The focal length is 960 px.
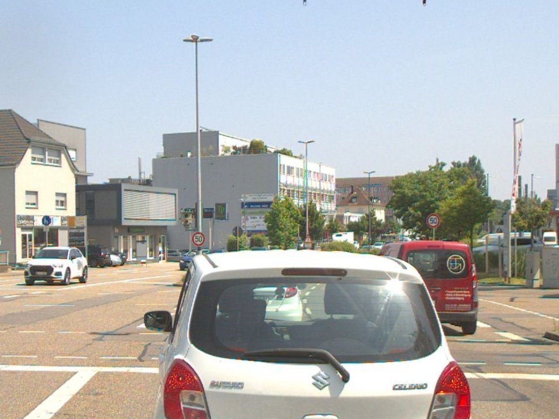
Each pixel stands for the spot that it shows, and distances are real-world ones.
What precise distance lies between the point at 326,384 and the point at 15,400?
6.19 metres

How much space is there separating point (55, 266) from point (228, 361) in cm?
3695

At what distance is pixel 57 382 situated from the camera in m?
11.1

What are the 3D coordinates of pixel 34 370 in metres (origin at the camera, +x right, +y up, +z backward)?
(-3.17, -1.98, -12.16)

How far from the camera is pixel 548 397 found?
1054cm

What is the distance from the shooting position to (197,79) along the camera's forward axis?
42.1m

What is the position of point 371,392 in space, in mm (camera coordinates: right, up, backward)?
(414, -792, -4395)

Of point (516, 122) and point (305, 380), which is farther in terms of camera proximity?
point (516, 122)

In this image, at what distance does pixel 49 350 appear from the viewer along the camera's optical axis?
14.4 m

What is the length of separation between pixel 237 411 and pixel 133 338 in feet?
41.6

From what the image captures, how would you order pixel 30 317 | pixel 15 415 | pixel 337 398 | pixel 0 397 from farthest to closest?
pixel 30 317 > pixel 0 397 > pixel 15 415 > pixel 337 398

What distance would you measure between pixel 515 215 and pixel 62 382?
1297 inches

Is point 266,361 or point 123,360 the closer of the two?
point 266,361

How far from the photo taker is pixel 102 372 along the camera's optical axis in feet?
39.4

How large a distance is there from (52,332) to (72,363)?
4.93m

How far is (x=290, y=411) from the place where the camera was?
14.3ft

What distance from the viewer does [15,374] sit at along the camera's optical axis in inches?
463

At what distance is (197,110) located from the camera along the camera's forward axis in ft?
138

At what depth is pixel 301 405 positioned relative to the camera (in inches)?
170

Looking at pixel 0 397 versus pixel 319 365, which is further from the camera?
pixel 0 397

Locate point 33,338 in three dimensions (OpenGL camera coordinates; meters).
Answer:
(-4.29, -2.14, -16.37)

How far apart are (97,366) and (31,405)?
324cm

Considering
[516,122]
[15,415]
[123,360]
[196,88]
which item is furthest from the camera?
[516,122]
